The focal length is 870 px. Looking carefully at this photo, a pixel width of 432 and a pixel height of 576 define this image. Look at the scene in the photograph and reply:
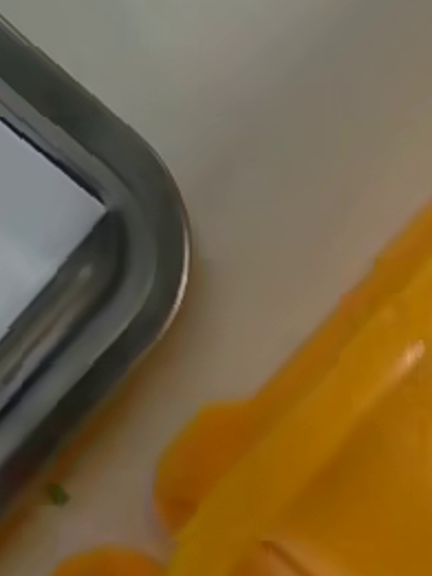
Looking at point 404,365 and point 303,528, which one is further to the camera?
point 303,528

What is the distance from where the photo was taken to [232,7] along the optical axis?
0.251m

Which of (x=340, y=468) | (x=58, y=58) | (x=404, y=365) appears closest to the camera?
(x=404, y=365)

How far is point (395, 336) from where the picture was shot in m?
0.205

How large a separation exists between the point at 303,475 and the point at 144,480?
7.9 centimetres

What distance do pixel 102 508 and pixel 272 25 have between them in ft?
0.508

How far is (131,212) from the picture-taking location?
0.742 feet

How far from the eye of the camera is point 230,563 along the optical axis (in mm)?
207

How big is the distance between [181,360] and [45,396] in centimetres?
4.8

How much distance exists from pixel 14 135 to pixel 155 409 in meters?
0.092

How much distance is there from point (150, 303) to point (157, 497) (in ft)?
0.246

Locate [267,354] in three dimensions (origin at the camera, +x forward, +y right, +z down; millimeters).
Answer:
(271, 16, 20)

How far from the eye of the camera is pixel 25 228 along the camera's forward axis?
248 mm

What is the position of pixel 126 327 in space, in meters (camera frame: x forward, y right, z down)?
(0.227, -0.023, 0.010)

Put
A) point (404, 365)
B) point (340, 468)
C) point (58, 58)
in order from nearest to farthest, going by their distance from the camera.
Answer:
point (404, 365) < point (58, 58) < point (340, 468)

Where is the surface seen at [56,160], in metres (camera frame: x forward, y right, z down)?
(0.243, -0.045, -0.036)

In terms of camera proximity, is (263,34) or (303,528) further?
(303,528)

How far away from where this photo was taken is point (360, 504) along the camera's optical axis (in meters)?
0.284

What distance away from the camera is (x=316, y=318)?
10.70 inches

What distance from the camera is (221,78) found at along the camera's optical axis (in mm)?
254

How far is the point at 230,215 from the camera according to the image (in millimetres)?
261

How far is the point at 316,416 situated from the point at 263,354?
6.7cm
